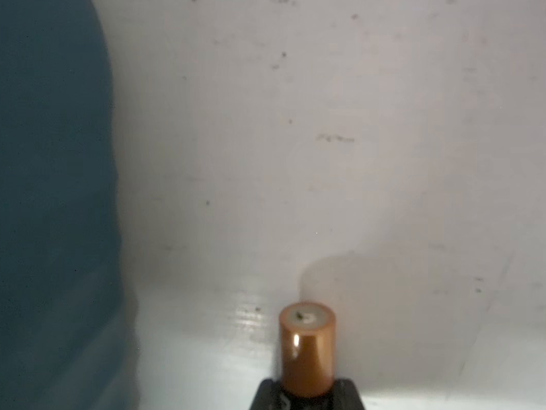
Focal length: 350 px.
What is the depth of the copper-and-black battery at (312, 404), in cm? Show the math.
Actual span ≈ 1.3 cm
Opposite edges: (280, 404), (332, 404)
Span in the image = 332 - 280 = 52 px
Depth = focal length · actual span / span in the image = 350 · 1.3 / 52 = 8.8 cm
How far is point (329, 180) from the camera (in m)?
0.082
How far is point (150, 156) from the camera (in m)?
0.084
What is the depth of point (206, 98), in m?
0.078
